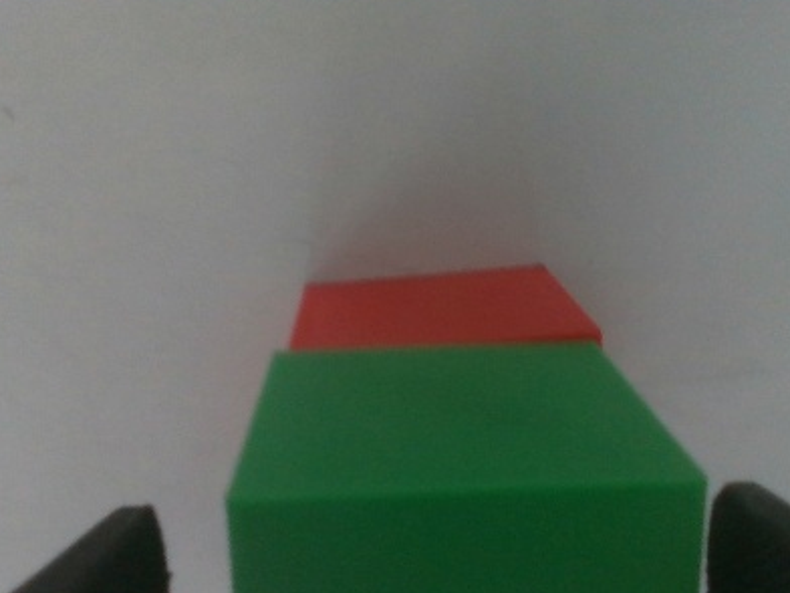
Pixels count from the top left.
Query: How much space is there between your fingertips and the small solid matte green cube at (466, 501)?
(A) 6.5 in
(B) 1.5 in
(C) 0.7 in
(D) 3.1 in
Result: C
